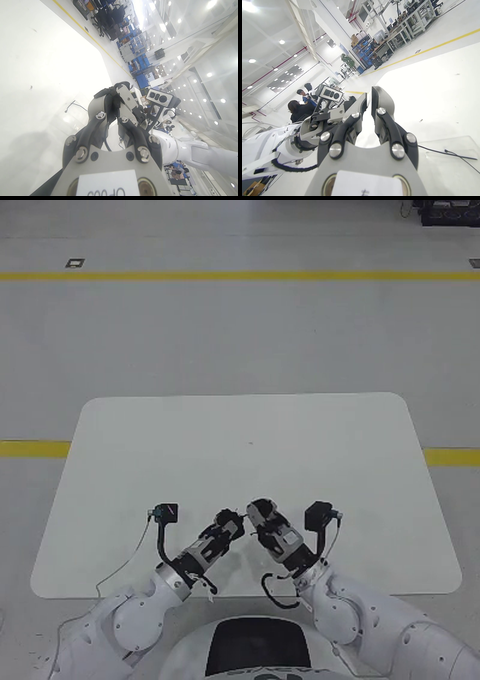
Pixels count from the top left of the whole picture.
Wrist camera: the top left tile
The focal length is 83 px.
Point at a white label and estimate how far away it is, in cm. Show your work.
Pixel: (107, 182)
Edge pixels: (77, 182), (137, 182)
Span in the image = 137 − 77 = 60 px
Actual span ≈ 3.5 cm
Distance from the camera = focal length × actual span ÷ span in the image = 83 × 3.5 ÷ 60 = 4.8 cm
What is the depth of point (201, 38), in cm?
403.3
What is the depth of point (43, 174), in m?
0.171
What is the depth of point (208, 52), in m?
4.233
